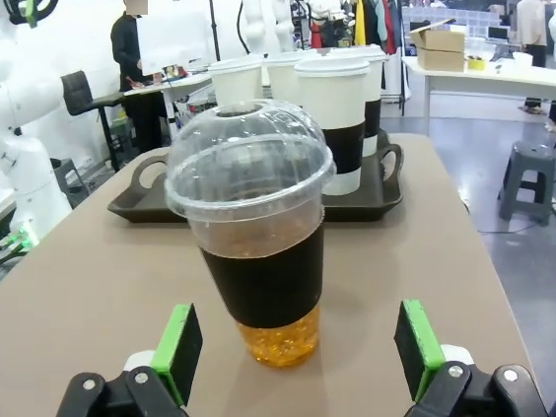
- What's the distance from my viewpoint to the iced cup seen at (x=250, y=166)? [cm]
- It's about 16.2 cm away.
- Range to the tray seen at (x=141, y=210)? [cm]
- The depth is 42.5 cm.
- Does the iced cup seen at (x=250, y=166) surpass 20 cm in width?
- no
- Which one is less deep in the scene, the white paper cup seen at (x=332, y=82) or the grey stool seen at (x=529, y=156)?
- The white paper cup sits closer.
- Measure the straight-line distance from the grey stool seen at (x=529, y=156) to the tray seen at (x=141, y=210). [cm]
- That's roughly 193.3 cm.
